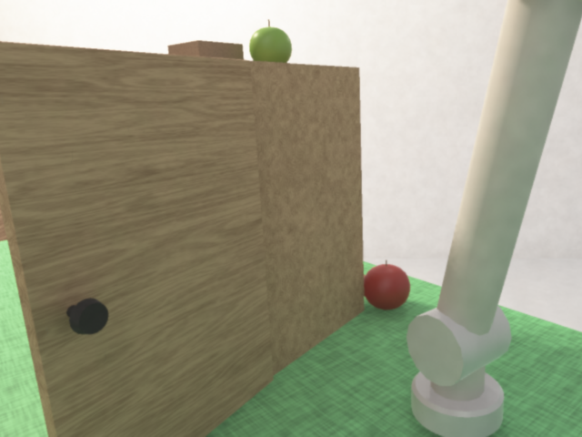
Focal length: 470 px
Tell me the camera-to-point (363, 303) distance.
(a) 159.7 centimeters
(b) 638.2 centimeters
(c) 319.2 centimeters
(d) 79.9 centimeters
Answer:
d
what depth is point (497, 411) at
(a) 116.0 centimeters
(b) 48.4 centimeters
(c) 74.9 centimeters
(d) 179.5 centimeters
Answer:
b
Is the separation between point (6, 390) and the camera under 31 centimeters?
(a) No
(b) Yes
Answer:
a
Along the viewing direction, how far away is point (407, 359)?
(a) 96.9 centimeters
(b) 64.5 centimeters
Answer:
b
